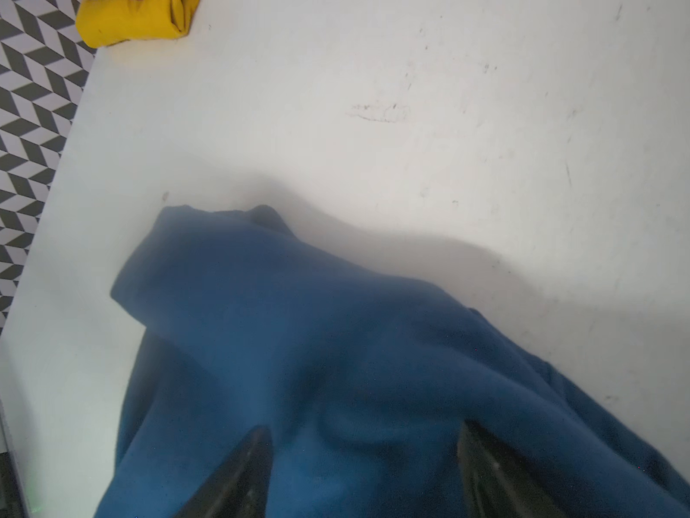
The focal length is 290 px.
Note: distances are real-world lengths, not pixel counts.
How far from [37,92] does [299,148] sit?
0.485 metres

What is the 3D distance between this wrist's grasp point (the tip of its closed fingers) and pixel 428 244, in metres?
0.081

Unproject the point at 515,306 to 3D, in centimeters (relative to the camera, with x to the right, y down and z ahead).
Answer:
(6.6, 1.7, 11.4)

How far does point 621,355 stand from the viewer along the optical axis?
0.098 m

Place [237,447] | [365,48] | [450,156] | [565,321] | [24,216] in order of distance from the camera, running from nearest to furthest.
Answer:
[237,447]
[565,321]
[450,156]
[365,48]
[24,216]

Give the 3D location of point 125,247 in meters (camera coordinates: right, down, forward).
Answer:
(-0.203, -0.009, 0.259)

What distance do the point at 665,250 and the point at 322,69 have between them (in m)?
0.185

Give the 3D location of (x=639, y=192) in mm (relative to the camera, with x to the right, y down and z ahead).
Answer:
(103, -22, 105)

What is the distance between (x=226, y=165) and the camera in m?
0.213

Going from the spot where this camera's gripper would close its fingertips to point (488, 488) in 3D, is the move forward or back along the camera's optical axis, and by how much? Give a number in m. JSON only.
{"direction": "back", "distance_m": 0.021}

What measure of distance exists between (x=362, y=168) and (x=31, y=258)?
507 mm

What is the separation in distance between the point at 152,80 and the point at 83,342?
9.96 inches

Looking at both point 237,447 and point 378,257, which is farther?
point 378,257

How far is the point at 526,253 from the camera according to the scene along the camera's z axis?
11.6 cm

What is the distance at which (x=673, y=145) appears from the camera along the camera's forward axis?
10.4 centimetres

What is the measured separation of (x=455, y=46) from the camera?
0.149 meters

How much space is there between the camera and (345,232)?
0.155 metres

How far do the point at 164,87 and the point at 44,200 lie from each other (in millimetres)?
327

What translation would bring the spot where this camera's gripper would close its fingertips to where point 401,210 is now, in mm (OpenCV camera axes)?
(26, -75, 50)

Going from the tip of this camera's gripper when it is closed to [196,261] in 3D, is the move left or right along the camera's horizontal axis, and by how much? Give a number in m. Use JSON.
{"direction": "left", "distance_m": 0.078}

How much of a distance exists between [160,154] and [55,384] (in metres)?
0.239

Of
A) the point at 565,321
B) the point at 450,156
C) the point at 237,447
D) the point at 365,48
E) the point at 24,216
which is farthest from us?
the point at 24,216

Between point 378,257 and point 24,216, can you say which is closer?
point 378,257

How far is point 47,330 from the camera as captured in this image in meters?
0.309

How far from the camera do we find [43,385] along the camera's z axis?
289 millimetres

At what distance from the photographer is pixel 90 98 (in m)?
0.384

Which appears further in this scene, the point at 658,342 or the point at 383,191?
the point at 383,191
